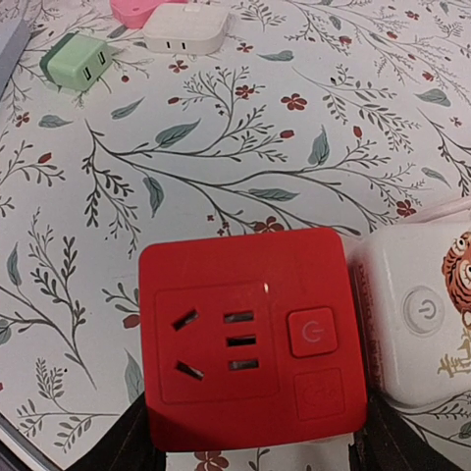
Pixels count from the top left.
<question>If the image were rotated 180 degrees in its own plane, which side of the rounded white cube at pixel (x=439, y=314) would the glossy red square socket be on, left or right?</question>
<answer>Right</answer>
<question>Would pushing the glossy red square socket to the right, as seen from the camera, move it toward the rounded white cube at pixel (x=439, y=314)?</question>
<answer>Yes</answer>
